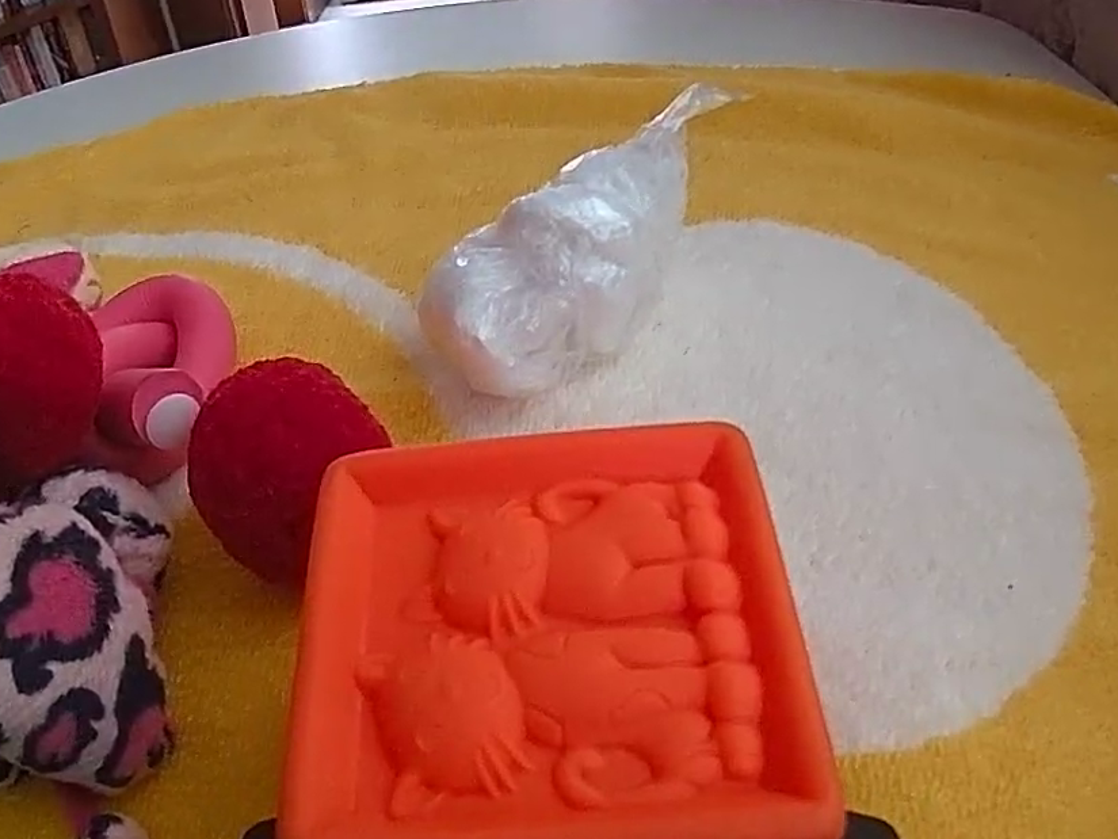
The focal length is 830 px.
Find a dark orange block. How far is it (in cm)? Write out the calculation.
Location: (557, 723)
Edges: (291, 724), (810, 673)
Size in the image = sqrt((810 - 291)^2 + (724 - 673)^2) = 521 px
Physical size: about 5.1 cm
Distance from the camera = focal length * physical size / size in the image = 830 * 5.1 / 521 = 8.1 cm
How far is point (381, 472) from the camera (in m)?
0.098
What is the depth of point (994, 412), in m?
0.171
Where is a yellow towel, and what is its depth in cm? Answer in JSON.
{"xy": [1084, 472], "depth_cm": 15.8}
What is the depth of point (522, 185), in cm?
24.3
